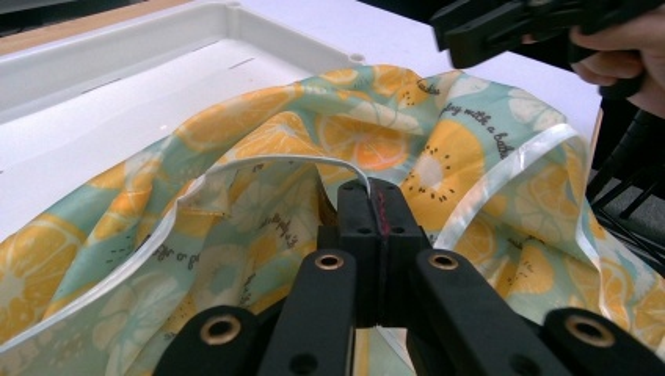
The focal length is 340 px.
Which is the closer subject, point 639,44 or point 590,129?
point 639,44

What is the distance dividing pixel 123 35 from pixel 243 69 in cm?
11.0

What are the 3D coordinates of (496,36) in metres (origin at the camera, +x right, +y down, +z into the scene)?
(0.092, -0.086, 0.191)

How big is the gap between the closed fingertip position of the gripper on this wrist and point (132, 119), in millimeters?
250

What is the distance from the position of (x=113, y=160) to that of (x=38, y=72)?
4.26 inches

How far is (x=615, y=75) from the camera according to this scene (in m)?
0.225

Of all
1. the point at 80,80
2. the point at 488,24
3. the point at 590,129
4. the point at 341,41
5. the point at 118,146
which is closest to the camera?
the point at 488,24

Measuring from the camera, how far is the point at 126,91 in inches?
11.96

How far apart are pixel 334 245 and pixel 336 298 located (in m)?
0.026

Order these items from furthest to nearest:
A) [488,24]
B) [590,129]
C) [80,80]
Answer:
[590,129]
[80,80]
[488,24]

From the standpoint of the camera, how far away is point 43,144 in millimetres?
250

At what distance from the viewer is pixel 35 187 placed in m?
0.224

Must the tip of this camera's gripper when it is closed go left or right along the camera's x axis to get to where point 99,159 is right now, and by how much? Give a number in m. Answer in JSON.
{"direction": "left", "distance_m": 0.180}

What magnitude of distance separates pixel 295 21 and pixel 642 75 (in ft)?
1.219

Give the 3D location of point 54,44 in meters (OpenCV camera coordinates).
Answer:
(-0.228, -0.118, 0.276)

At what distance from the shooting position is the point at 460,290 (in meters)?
0.061

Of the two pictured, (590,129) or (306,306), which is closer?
(306,306)

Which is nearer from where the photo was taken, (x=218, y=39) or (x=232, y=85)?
(x=232, y=85)

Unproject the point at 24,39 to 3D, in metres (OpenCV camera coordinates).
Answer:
(-0.342, -0.165, 0.375)

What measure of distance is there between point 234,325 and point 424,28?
1.691ft

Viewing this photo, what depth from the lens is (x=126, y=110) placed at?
0.940ft

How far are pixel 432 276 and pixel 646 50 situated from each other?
0.233 metres

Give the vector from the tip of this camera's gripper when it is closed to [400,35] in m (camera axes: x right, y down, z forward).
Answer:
(0.083, -0.216, 0.347)

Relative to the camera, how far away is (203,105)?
0.302 meters

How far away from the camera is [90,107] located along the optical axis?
28.4 cm

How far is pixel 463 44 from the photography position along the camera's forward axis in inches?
7.69

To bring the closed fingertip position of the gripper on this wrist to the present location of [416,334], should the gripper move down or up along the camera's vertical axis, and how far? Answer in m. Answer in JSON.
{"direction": "down", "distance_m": 0.024}
